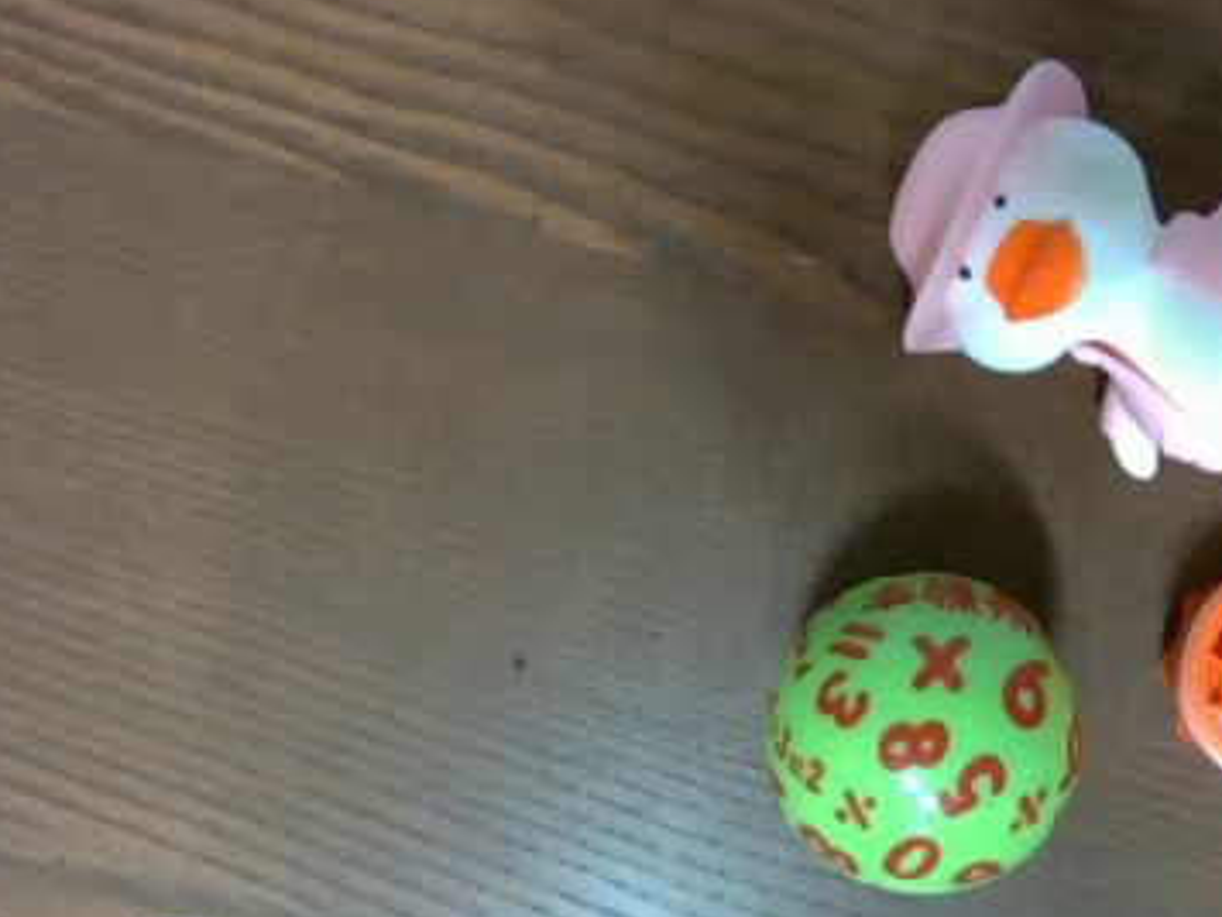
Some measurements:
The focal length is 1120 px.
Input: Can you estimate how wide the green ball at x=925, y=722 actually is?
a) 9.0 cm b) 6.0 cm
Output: b) 6.0 cm
